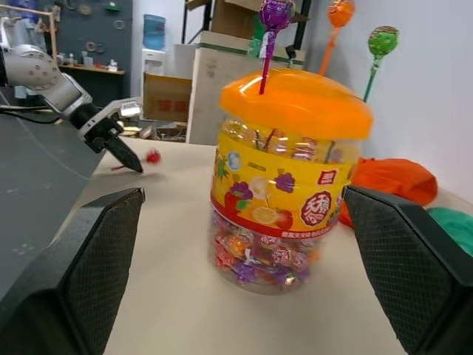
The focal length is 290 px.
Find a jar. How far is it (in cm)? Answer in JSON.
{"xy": [290, 144], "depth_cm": 25.1}
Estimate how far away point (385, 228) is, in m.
0.078
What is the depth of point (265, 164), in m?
0.260
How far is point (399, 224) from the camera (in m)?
0.072
